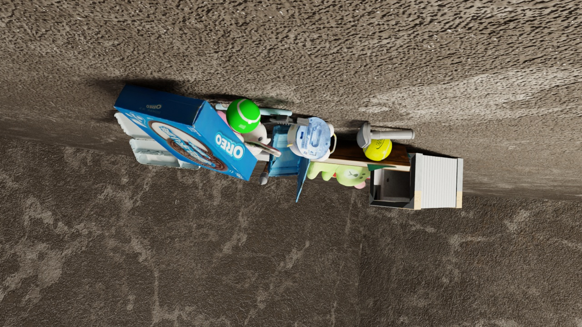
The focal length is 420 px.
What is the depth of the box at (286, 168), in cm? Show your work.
Edges: (278, 125), (296, 202)
True span ≈ 19.7 cm
Span in the image = √((296 − 278)² + (202 − 125)²) = 79 px
Depth = focal length × true span ÷ span in the image = 420 × 19.7 ÷ 79 = 104.7 cm
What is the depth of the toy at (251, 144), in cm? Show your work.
Edges: (216, 110), (280, 155)
True span ≈ 17.2 cm
Span in the image = √((280 − 216)² + (155 − 110)²) = 78 px
Depth = focal length × true span ÷ span in the image = 420 × 17.2 ÷ 78 = 92.6 cm
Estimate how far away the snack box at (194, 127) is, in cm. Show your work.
Edges: (128, 85), (248, 180)
True span ≈ 30.3 cm
Span in the image = √((248 − 128)² + (180 − 85)²) = 153 px
Depth = focal length × true span ÷ span in the image = 420 × 30.3 ÷ 153 = 83.2 cm
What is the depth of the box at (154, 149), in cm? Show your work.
Edges: (115, 113), (196, 169)
True span ≈ 26.4 cm
Span in the image = √((196 − 115)² + (169 − 113)²) = 98 px
Depth = focal length × true span ÷ span in the image = 420 × 26.4 ÷ 98 = 113.1 cm
